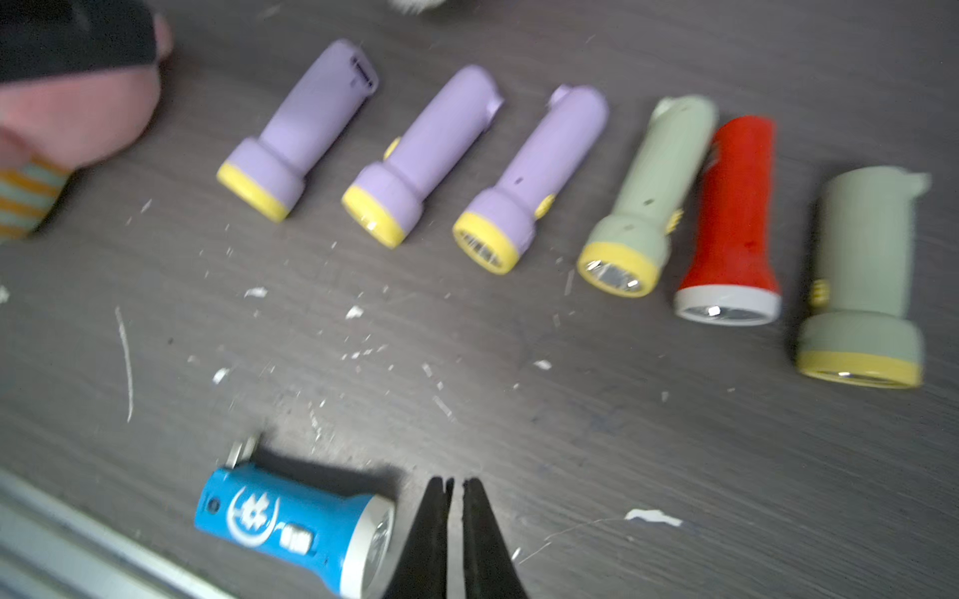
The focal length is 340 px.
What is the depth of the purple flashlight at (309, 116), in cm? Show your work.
Real size ~ 12.0 cm
Edge pixels: (246, 201), (359, 49)
Size in the image = sqrt((359 - 246)**2 + (201 - 49)**2) = 189 px
Distance from the camera = focal length * real size / size in the image = 340 * 12.0 / 189 = 21.6 cm
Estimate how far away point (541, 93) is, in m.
0.25
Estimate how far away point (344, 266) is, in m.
0.24
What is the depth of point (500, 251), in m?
0.19
